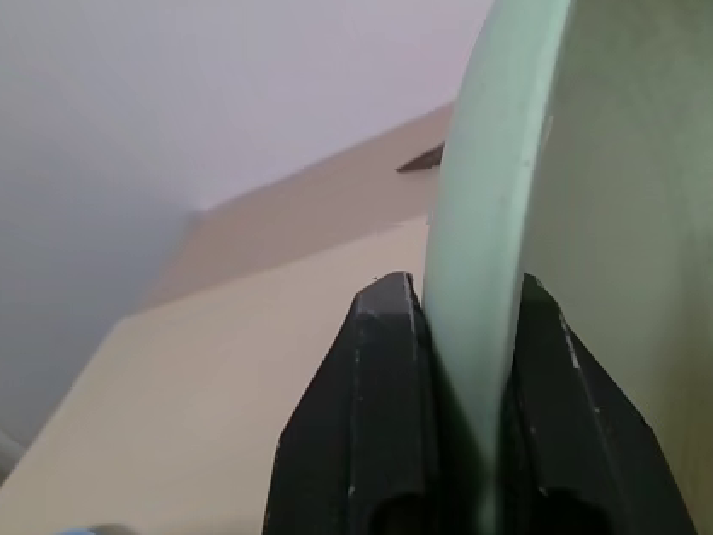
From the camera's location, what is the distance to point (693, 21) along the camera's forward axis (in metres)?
0.161

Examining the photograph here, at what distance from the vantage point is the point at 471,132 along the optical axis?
0.076 metres

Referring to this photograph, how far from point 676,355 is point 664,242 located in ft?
0.102

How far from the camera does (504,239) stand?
0.220 feet

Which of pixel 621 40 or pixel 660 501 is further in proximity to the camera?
pixel 621 40

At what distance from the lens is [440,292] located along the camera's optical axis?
7.3 cm

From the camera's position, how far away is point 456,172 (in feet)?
0.249

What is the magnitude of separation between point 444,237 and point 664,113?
0.396 feet

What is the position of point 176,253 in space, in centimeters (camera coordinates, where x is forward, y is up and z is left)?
(87.1, 1.9, 23.1)

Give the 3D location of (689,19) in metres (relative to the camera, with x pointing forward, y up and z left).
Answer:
(0.160, 0.061, -0.081)

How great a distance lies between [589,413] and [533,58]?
3.7 cm

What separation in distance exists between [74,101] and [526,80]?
875 millimetres

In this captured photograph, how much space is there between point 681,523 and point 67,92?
0.898m

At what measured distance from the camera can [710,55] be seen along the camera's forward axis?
171mm

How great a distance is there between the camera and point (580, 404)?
6.4 cm

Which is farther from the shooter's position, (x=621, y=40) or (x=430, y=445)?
(x=621, y=40)

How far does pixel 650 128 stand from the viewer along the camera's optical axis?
0.164 meters

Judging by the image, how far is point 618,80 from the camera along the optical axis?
14.8 centimetres

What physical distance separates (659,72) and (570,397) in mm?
125

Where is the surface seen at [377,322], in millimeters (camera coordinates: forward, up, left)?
(74, -6, -2)

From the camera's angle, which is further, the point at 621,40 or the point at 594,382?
the point at 621,40
